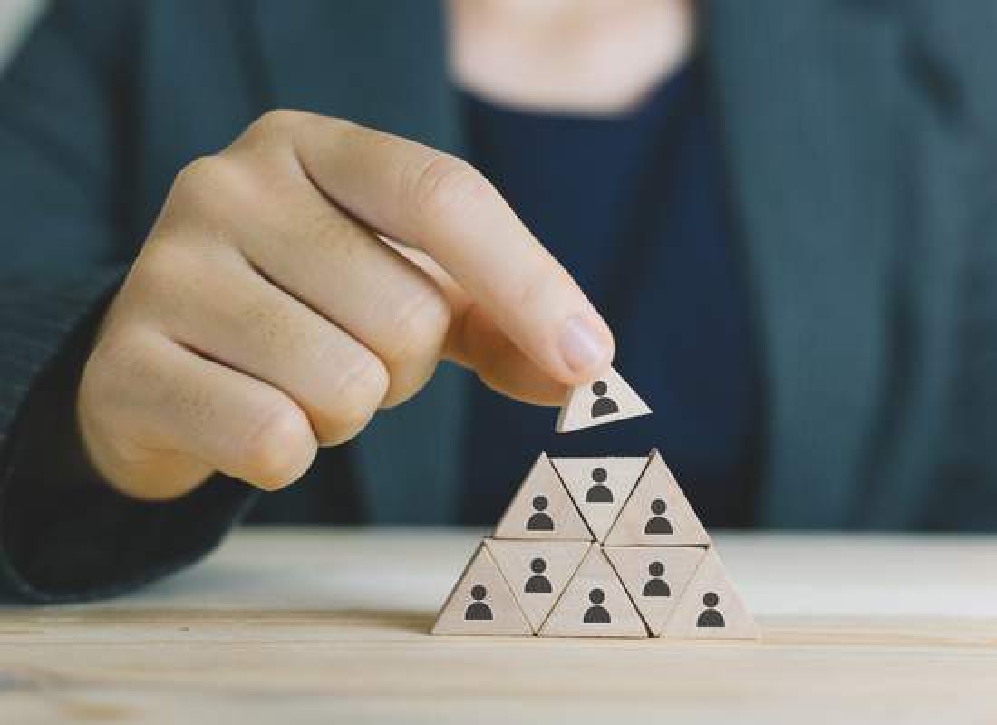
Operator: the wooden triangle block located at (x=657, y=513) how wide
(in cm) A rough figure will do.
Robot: 2 cm
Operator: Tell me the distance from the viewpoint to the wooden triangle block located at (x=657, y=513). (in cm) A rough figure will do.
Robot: 27 cm
